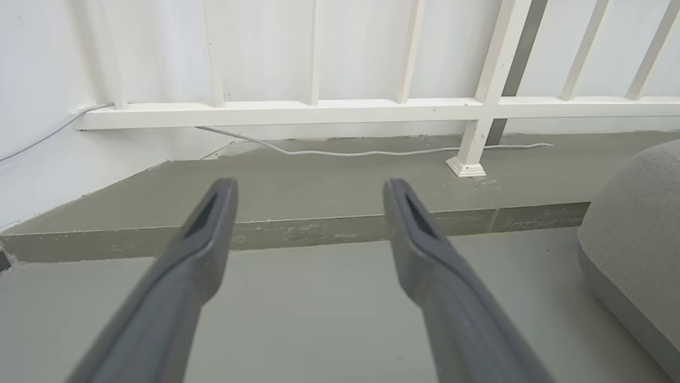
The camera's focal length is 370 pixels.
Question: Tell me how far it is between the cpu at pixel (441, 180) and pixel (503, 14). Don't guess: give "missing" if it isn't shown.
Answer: missing

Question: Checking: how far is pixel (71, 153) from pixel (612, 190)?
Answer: Approximately 987 millimetres.

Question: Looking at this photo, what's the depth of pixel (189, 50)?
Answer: Approximately 801 millimetres.

